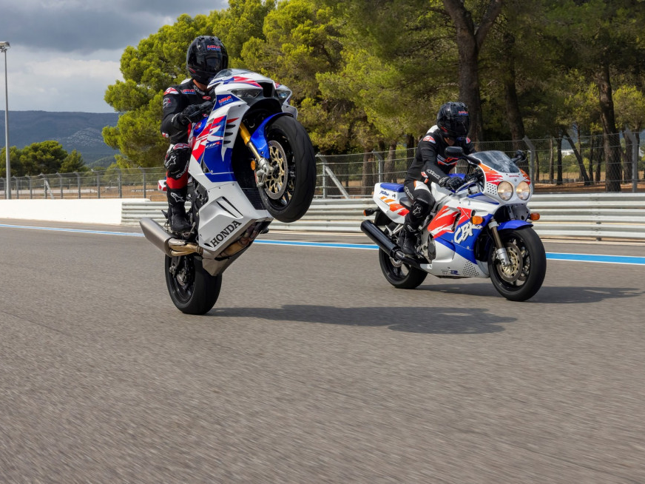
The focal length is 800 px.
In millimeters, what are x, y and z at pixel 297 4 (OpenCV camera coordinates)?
(-1322, -12637, 42803)

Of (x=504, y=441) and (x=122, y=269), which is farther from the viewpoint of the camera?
(x=122, y=269)

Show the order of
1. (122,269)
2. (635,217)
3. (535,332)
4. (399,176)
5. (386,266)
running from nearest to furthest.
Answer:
(535,332), (386,266), (122,269), (635,217), (399,176)

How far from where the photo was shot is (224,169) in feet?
18.9

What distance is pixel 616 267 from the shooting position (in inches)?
372

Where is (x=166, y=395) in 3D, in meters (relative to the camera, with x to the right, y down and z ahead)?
(-0.76, 0.75, 3.89)

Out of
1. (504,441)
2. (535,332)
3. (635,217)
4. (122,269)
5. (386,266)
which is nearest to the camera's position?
(504,441)

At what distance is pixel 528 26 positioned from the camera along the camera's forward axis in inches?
909

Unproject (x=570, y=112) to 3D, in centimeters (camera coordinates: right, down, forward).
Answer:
(1520, -790, 4932)

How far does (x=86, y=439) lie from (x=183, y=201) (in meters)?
3.29

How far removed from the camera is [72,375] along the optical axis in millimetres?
4364

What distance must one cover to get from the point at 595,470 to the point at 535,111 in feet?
128

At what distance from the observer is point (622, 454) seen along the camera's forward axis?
2888mm

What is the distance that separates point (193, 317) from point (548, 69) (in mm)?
23877

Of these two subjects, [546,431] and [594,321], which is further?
[594,321]

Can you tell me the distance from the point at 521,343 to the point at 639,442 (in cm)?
199

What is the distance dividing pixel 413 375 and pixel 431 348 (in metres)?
0.73

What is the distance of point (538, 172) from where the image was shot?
18.7m

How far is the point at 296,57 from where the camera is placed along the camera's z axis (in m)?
41.3

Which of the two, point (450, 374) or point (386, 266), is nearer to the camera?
point (450, 374)

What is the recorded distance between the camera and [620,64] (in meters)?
26.9

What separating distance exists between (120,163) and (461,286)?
2342 inches

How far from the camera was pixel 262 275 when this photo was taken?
9354 millimetres
